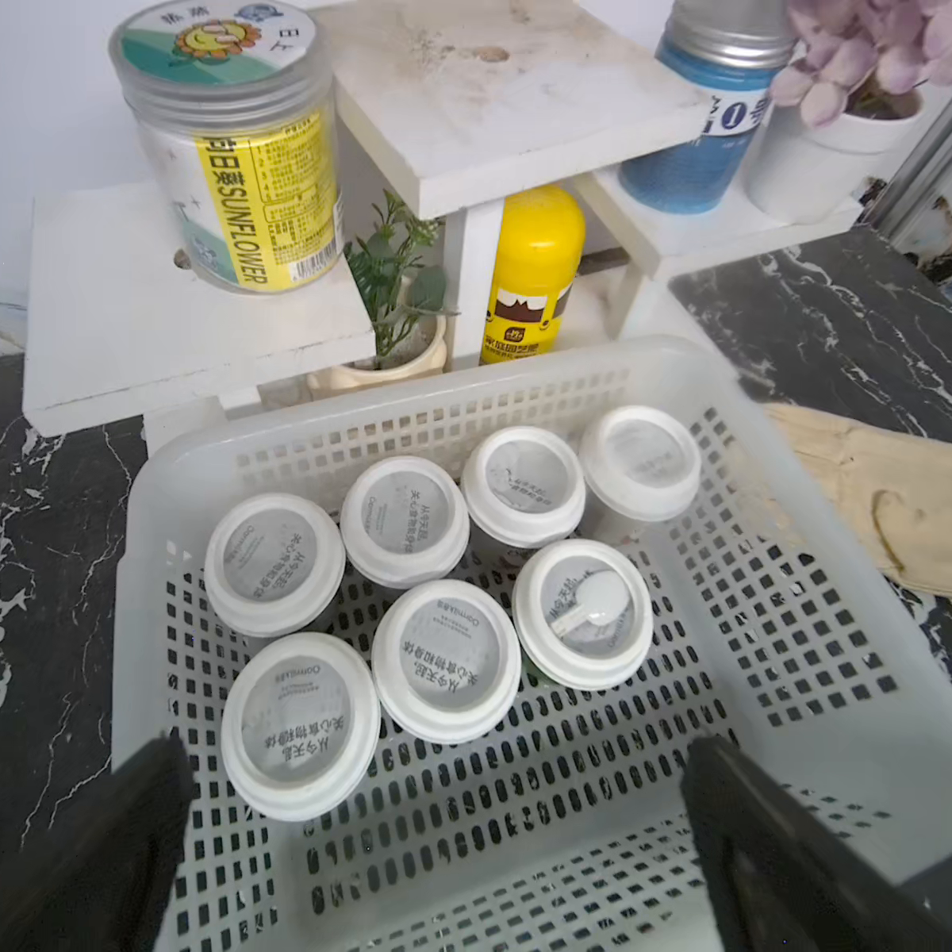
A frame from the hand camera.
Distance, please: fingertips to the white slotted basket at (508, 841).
Around 231 mm to the white slotted basket at (508, 841).
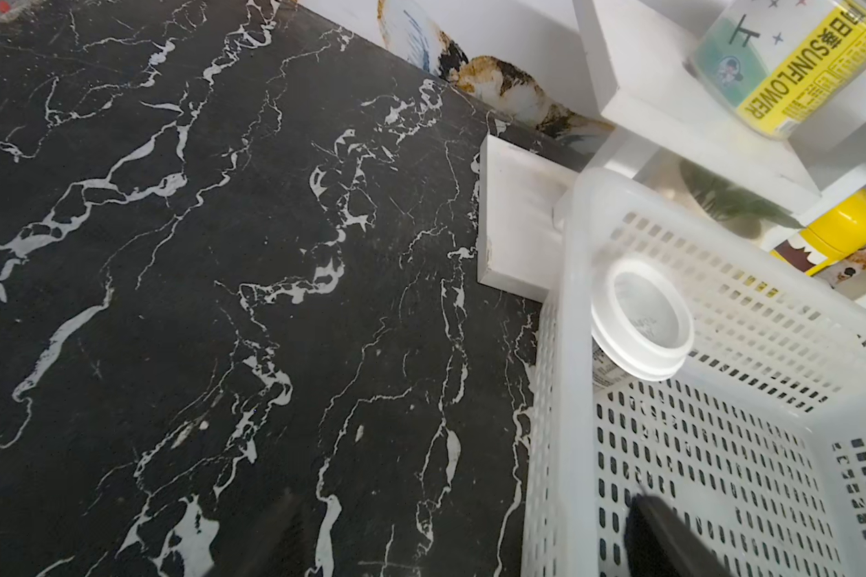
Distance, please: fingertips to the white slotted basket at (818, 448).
Around 424 mm to the white slotted basket at (818, 448).
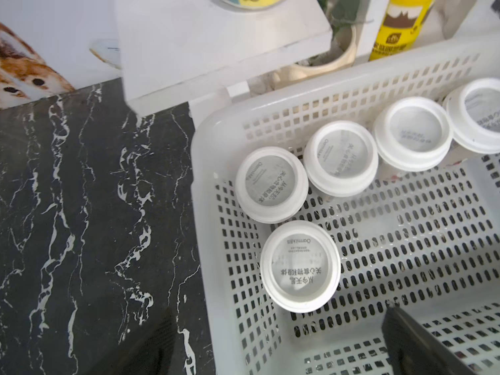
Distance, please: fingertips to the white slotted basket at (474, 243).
Around 269 mm to the white slotted basket at (474, 243).
